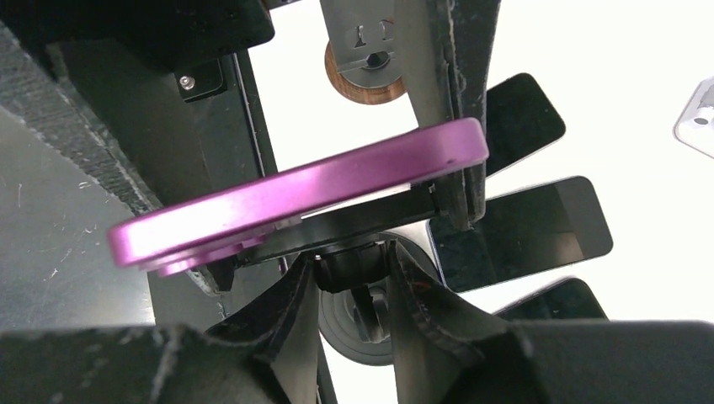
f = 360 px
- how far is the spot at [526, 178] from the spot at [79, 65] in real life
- around 32.0 centimeters
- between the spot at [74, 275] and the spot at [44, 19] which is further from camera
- the spot at [74, 275]
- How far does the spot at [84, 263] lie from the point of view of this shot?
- around 35.5 centimeters
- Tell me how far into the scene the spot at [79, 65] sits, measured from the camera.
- around 8.1 centimeters
